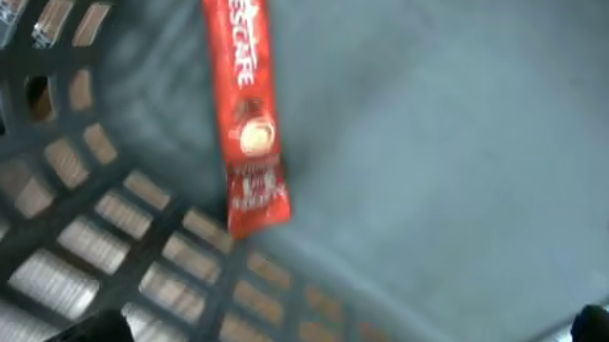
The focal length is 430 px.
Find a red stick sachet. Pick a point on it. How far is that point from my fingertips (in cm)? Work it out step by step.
Where the fingertips would meet: pixel (350, 332), depth ≈ 9.5 cm
Red stick sachet: pixel (241, 89), depth ≈ 19.0 cm
Forward = object depth − fingertip depth = 19.0 − 9.5 = 9.5 cm
Right of the fingertips ≈ -4.9 cm
Down from the fingertips ≈ -7.4 cm
Distance = √(forward² + right² + down²) = √(9.5² + (-4.9)² + (-7.4)²) = 13.0 cm
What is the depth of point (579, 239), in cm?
25.1
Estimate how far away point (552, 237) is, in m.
0.25
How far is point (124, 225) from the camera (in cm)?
17.4
